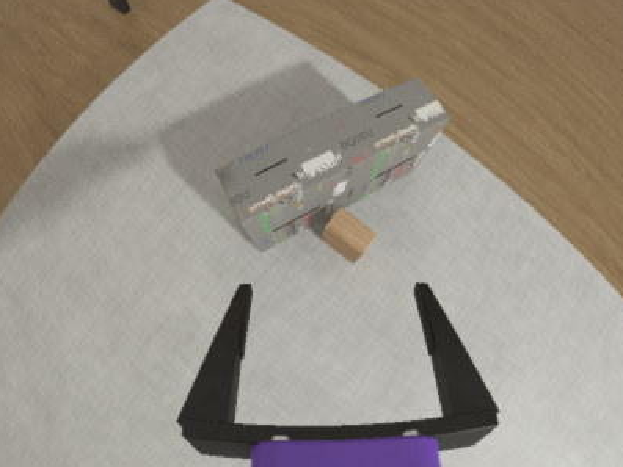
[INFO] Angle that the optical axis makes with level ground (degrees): 77
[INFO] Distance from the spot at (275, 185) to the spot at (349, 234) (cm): 8.7
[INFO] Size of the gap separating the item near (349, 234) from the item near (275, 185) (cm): 1.0
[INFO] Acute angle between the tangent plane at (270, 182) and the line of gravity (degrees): 90
